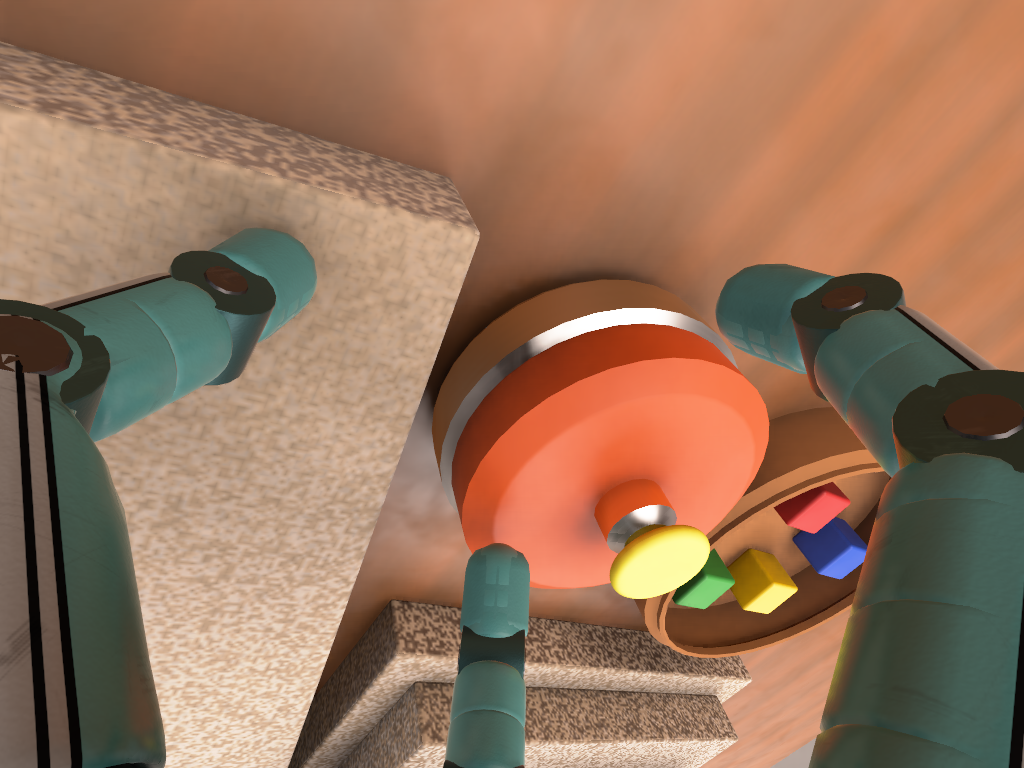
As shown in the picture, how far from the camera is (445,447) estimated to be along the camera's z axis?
197 mm

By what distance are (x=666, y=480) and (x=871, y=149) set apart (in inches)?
5.36

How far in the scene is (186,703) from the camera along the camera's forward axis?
9.05 inches

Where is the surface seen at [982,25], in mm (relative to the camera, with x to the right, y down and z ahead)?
(150, -114, 186)

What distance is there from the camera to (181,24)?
0.13 m

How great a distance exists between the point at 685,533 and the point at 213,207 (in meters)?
0.14

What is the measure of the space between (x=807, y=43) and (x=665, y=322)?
92 mm

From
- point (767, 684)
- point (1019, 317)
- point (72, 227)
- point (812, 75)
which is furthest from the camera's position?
point (767, 684)

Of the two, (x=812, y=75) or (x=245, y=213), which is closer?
(x=245, y=213)

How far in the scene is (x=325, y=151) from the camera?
0.15 metres

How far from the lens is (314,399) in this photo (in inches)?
6.23

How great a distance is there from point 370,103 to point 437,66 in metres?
0.02

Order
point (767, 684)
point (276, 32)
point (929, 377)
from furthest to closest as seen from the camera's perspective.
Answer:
point (767, 684) → point (276, 32) → point (929, 377)

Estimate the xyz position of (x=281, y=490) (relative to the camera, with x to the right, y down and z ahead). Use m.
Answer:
(-0.069, 0.032, 0.175)

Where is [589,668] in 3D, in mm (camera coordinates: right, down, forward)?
(44, 161, 332)

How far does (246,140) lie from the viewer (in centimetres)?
13.3

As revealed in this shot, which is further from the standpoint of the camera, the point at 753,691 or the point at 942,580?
the point at 753,691

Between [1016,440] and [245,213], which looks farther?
[245,213]

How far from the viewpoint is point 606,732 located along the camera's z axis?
0.33 metres

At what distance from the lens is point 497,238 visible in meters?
0.19

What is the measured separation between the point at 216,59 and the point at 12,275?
0.219ft

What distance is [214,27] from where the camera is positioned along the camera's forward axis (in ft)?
0.45
